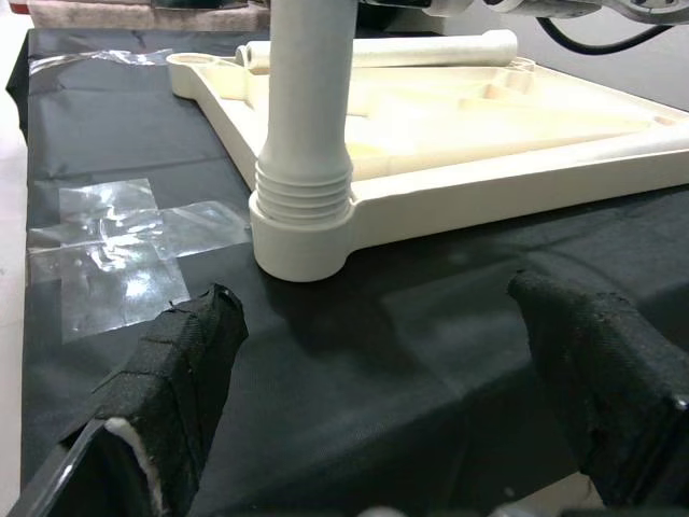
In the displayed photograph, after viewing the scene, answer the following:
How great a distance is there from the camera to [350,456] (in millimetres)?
145

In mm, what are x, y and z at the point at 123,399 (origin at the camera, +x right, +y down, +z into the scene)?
(-31, 20, 61)

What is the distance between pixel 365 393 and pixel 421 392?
22mm

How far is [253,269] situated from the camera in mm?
217

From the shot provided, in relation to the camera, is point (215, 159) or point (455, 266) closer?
point (455, 266)

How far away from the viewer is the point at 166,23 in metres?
0.954

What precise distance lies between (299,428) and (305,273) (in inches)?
3.03

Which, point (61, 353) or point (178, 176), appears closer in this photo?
point (61, 353)

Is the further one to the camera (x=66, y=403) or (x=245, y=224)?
(x=245, y=224)

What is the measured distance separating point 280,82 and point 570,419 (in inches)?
5.64

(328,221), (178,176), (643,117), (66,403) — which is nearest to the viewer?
(66,403)

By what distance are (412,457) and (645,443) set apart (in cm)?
10.2

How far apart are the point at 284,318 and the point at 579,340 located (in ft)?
0.442

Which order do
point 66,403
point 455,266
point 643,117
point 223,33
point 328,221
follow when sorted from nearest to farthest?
point 66,403, point 328,221, point 455,266, point 643,117, point 223,33

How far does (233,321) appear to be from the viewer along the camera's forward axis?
95 millimetres

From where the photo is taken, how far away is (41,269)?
0.689ft

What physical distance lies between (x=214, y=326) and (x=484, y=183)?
0.199 meters

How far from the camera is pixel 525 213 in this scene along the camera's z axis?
0.282m

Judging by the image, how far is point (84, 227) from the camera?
0.239m

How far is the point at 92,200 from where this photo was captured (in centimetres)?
26.2

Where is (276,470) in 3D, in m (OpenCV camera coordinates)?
(-0.022, 0.069, 0.139)

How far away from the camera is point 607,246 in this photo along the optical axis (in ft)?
0.858

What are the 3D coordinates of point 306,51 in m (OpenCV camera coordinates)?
(-0.014, -0.072, 0.154)
